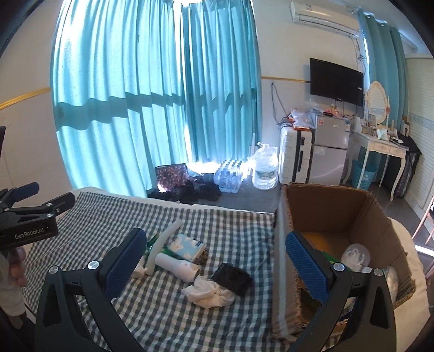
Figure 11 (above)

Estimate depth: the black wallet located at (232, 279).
0.276 m

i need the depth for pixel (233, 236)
0.407 m

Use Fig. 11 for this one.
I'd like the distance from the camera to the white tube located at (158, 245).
0.361 m

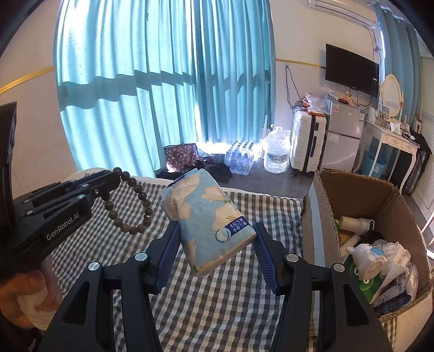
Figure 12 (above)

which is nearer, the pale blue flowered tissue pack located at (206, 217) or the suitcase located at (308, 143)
the pale blue flowered tissue pack

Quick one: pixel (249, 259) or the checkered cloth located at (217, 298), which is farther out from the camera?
pixel (249, 259)

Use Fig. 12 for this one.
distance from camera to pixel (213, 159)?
1.872 m

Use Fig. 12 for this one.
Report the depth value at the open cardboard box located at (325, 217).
0.211 m

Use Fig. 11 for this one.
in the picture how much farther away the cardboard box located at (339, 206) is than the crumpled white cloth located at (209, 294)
0.064 m

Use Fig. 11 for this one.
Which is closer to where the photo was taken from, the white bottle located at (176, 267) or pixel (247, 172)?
the white bottle located at (176, 267)

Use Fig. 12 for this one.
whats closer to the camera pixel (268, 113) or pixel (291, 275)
pixel (291, 275)

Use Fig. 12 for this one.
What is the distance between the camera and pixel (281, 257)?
0.077 m

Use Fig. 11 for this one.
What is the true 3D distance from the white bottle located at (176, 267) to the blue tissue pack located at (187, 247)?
0.060 m

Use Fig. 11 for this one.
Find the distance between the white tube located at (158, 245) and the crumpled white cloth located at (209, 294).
0.179 m

